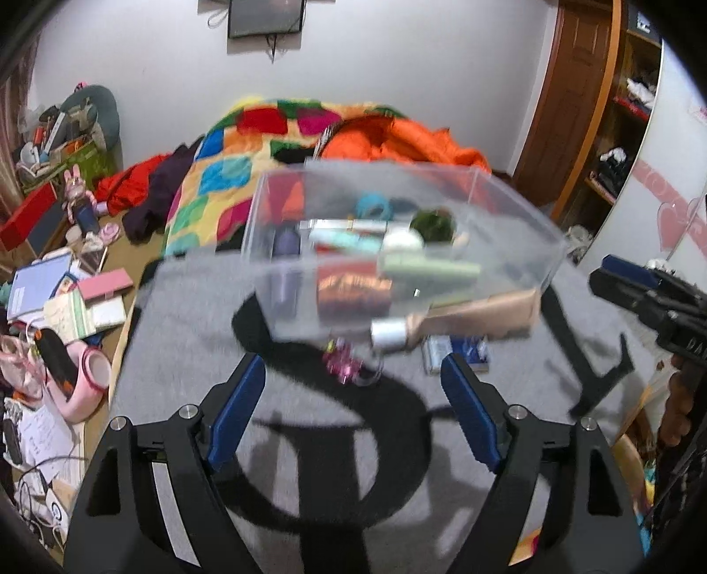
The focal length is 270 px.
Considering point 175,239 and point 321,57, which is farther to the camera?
point 321,57

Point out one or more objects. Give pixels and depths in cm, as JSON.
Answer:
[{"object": "patchwork quilt", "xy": [221, 177], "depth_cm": 53.3}]

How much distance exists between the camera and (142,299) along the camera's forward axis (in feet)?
0.681

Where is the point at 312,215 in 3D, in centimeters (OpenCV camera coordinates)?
(-4.6, -7.7, 29.3)

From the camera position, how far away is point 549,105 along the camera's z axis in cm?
137.6

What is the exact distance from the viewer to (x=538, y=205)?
1830 millimetres

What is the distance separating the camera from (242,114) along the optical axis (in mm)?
646

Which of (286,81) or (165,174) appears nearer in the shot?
(165,174)

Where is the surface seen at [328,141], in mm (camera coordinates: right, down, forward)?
(-52, -300, 512)

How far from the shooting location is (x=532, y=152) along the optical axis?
5.745 ft

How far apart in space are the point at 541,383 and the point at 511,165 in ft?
8.512

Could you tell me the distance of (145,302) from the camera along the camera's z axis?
0.204 meters

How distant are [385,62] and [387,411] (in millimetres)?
1829

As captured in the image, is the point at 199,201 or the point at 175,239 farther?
the point at 199,201

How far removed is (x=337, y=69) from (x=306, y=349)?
1700 mm

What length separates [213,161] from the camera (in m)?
0.565

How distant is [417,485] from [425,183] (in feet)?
0.960

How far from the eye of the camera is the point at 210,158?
0.570 meters
